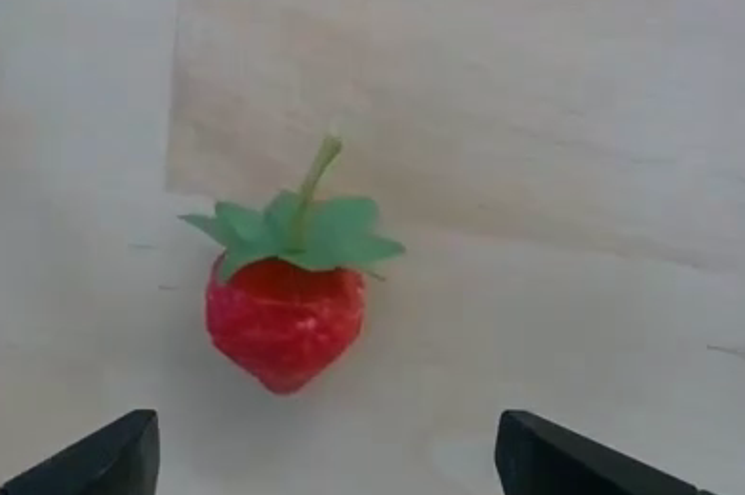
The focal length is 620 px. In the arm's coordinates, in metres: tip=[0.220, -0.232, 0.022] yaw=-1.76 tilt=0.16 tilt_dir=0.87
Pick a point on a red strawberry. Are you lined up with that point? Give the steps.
Red strawberry: at (286, 282)
Going straight down, the gripper lands at: (350, 378)
Gap right in the image ≈ -0.010 m
Gap up in the image ≈ 0.028 m
Image right, in the arm's axes = (cos(yaw), sin(yaw)) = (cos(-1.76), sin(-1.76)) = (-0.188, -0.982)
Image up, in the arm's axes = (-sin(yaw), cos(yaw)) = (0.982, -0.188)
Move = gap right * image right + gap up * image up = -0.010 * (-0.188, -0.982) + 0.028 * (0.982, -0.188) = (0.029, 0.005) m
Goal = tip + move = (0.220, -0.232) + (0.029, 0.005) = (0.249, -0.227) m
Length of the move = sqrt(0.029^2 + 0.005^2) = 0.029 m
Lined up (within 0.02 m)? 0.029 >= 0.02, so no
